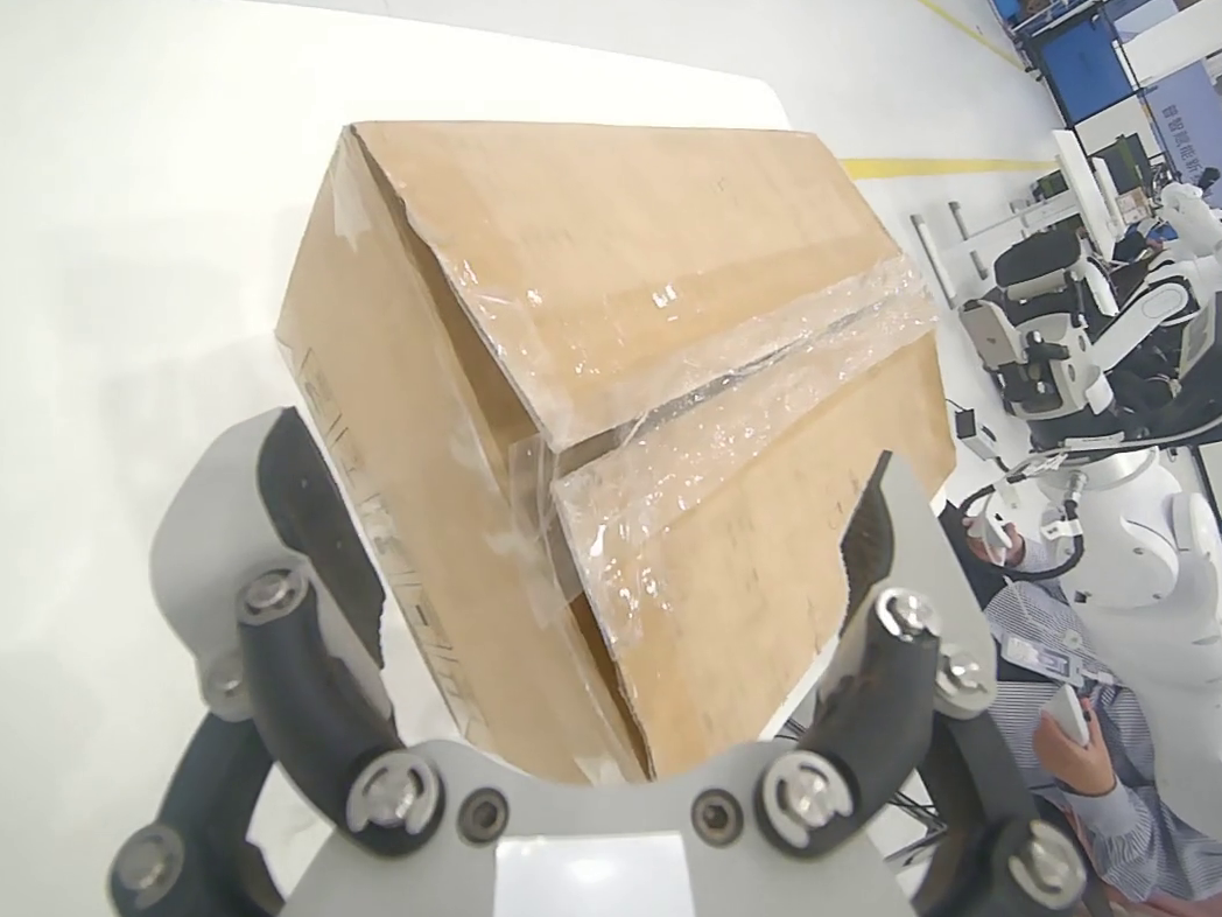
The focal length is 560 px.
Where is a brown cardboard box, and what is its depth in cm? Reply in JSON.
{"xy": [608, 383], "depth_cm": 16.6}
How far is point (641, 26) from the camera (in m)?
1.709
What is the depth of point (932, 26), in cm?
429.7
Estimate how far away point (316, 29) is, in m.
0.338
